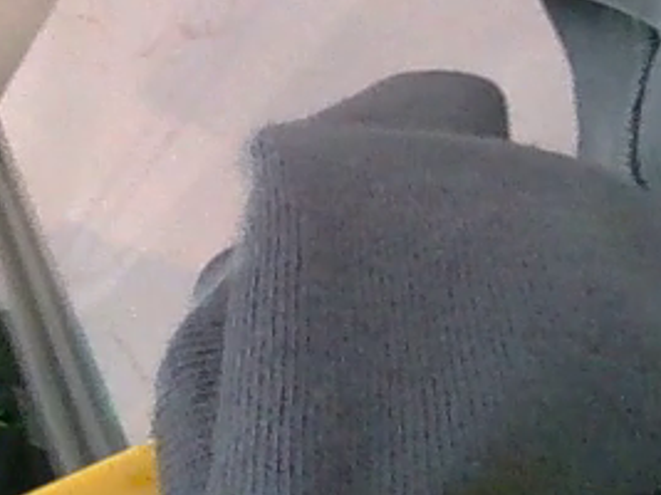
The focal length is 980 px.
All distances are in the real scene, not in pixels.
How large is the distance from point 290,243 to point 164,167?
0.388 meters

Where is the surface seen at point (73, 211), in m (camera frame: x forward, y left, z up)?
(0.512, 0.138, 0.019)

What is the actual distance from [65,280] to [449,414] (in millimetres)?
444

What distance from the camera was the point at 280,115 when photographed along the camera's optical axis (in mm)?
402

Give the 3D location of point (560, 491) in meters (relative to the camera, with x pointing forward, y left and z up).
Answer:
(0.080, -0.018, -0.019)

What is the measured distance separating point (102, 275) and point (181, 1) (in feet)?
0.487

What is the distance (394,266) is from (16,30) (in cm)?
64.7

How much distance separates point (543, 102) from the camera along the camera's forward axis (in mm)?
307

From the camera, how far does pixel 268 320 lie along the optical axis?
0.074m

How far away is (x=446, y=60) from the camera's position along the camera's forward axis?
0.342 m

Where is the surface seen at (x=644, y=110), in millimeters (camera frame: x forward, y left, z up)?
(258, -81, 36)

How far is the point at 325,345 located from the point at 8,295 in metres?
0.489

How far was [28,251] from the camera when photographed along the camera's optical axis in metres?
0.540

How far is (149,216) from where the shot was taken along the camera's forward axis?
453 mm

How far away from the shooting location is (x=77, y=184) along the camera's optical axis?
51.6cm

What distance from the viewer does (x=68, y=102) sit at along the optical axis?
0.556 m

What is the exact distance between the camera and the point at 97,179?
502 mm

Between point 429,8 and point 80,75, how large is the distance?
0.271 meters
